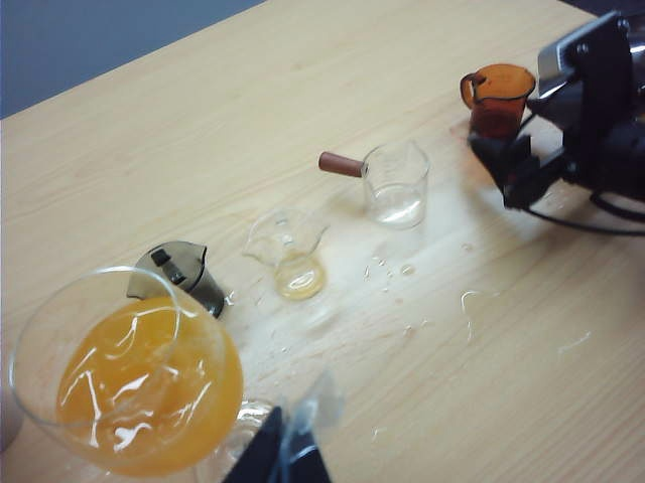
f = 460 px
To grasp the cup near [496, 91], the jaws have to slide right.
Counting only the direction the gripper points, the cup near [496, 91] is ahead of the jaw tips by 0.407 metres.
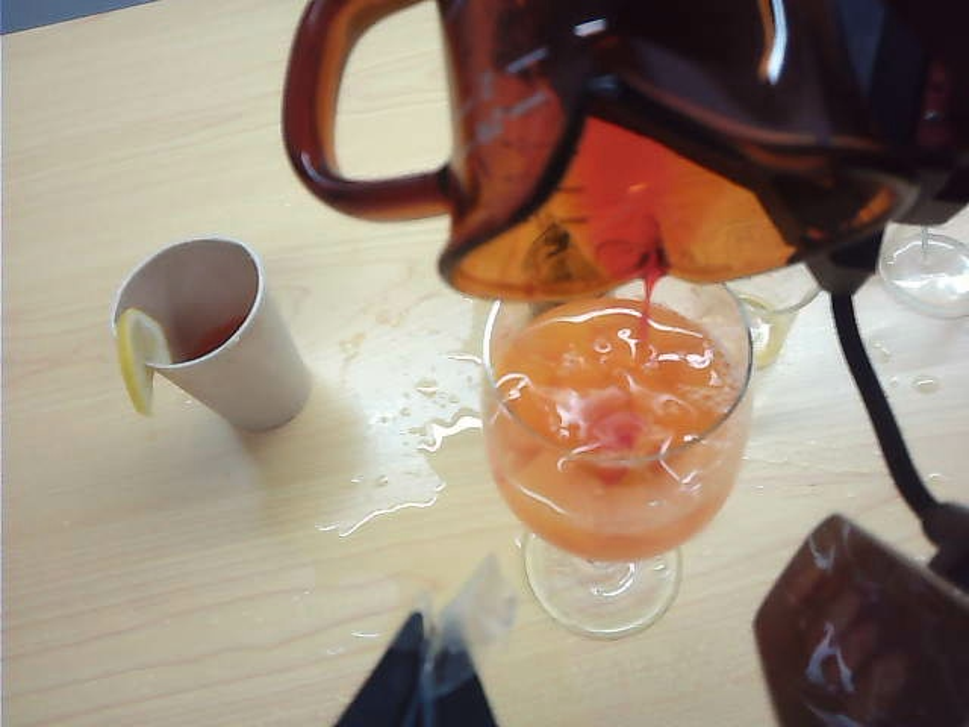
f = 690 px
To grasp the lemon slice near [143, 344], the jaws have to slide left.
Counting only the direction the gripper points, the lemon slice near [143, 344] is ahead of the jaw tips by 0.206 metres.
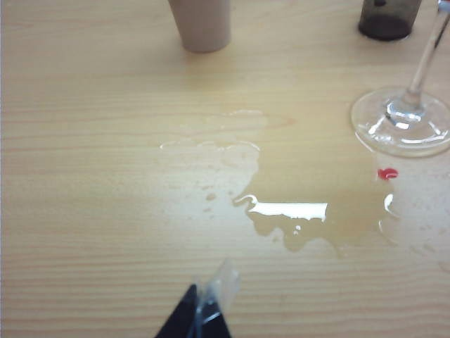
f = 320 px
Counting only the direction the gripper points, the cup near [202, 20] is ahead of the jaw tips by 0.268 metres.
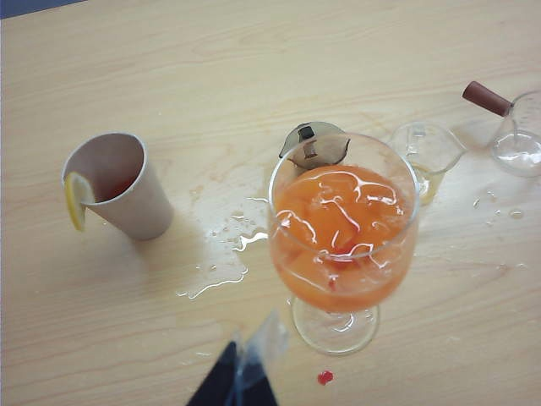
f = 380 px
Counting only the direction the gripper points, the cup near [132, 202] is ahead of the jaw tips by 0.221 metres.
